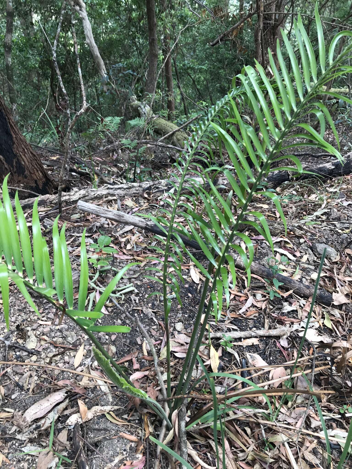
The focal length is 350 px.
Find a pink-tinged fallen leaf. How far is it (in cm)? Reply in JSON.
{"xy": [90, 414], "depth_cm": 106.6}
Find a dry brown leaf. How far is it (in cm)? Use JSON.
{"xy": [44, 405], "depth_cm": 106.9}
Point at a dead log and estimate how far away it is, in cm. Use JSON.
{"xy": [238, 262], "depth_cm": 165.1}
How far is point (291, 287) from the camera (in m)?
1.600
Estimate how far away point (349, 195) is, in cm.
239.8
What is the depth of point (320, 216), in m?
2.122
